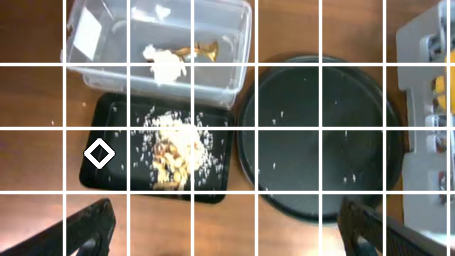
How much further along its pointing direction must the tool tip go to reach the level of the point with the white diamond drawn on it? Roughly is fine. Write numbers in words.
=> twelve inches
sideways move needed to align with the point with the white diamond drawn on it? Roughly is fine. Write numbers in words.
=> ten inches left
